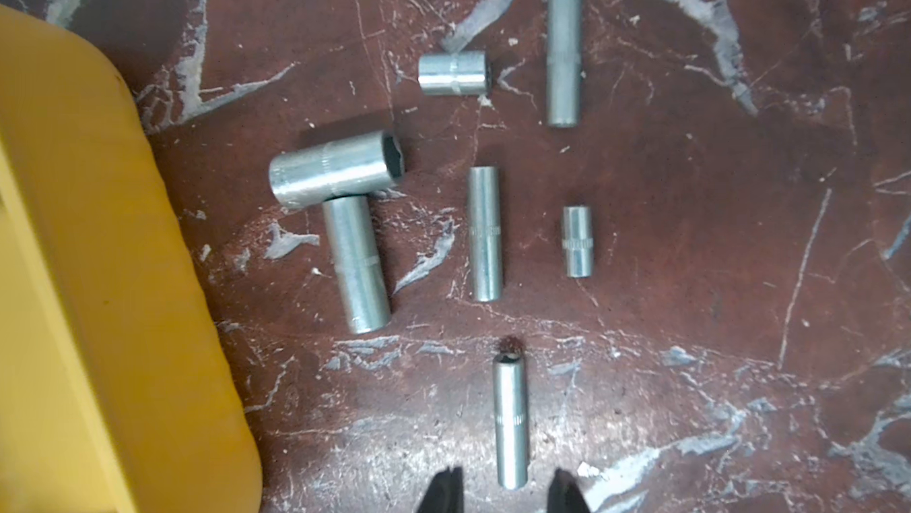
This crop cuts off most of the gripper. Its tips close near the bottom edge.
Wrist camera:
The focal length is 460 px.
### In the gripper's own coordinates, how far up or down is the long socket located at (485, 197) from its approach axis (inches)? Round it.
1 in up

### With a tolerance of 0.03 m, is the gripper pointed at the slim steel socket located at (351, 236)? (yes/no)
no

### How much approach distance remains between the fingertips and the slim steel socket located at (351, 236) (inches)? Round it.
4 in

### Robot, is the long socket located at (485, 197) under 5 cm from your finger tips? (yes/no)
no

